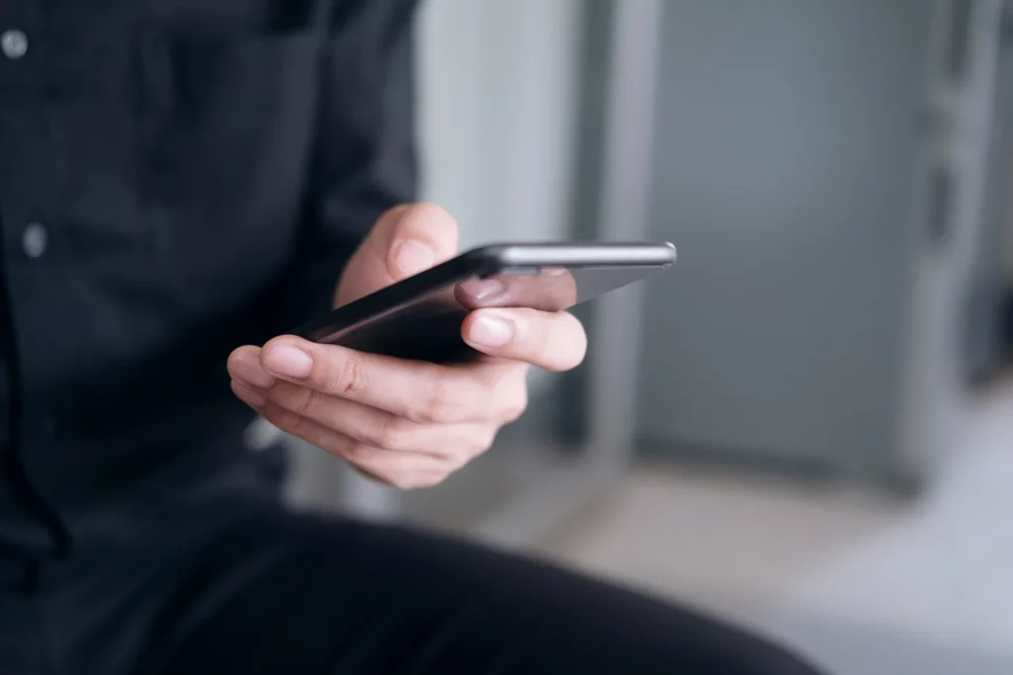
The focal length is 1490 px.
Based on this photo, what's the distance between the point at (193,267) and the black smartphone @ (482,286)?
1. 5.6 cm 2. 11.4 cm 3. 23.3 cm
3. 23.3 cm
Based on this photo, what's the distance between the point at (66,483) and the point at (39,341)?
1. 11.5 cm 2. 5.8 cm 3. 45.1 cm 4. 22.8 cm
2. 5.8 cm
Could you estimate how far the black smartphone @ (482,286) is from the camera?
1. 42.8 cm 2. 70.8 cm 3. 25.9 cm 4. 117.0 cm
1. 42.8 cm
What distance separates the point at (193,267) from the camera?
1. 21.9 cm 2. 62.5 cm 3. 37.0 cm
2. 62.5 cm
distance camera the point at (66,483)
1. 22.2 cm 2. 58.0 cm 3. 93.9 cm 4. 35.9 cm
2. 58.0 cm
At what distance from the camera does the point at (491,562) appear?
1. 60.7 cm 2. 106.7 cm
1. 60.7 cm
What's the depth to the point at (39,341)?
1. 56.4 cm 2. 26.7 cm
1. 56.4 cm
